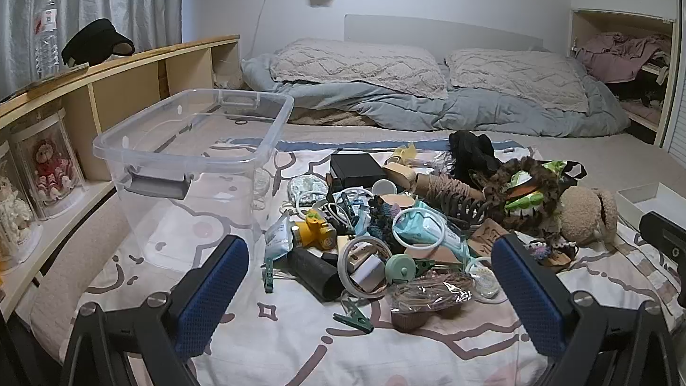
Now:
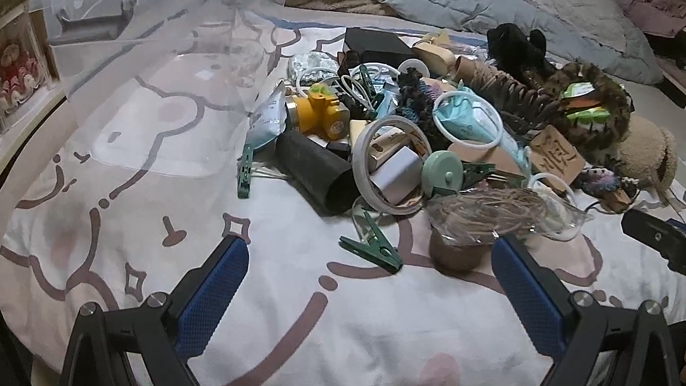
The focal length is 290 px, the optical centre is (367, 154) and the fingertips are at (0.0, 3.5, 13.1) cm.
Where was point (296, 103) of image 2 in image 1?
[298, 226]
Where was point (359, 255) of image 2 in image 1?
[345, 324]
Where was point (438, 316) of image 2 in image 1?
[394, 354]
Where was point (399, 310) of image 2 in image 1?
[370, 352]
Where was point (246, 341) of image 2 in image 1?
[280, 372]
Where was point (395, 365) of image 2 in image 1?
[368, 382]
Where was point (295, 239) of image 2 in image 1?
[306, 317]
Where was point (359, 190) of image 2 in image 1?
[343, 285]
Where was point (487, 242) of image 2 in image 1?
[424, 310]
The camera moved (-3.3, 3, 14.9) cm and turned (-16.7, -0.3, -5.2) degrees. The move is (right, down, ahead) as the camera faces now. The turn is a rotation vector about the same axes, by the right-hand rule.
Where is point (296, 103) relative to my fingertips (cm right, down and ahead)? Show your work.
In image 1: (298, 226)
Lens distortion: too large to triangulate
Depth by eye ≈ 31.7 cm
Right of the camera ≈ -8.0 cm
Down from the camera ≈ -5.8 cm
From the fingertips = (right, down, depth) − fingertips = (-8.0, -5.8, 31.7) − (0.0, 3.5, 13.1) = (-8.0, -9.3, 18.6) cm
Is that point where the fingertips would close? no
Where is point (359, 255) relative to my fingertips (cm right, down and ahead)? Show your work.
In image 1: (345, 324)
Lens distortion: too large to triangulate
Depth by eye ≈ 21.5 cm
Right of the camera ≈ -0.6 cm
Down from the camera ≈ 7.8 cm
From the fingertips = (right, down, depth) − fingertips = (-0.6, 7.8, 21.5) − (0.0, 3.5, 13.1) = (-0.6, 4.3, 8.4) cm
Is that point where the fingertips would close? no
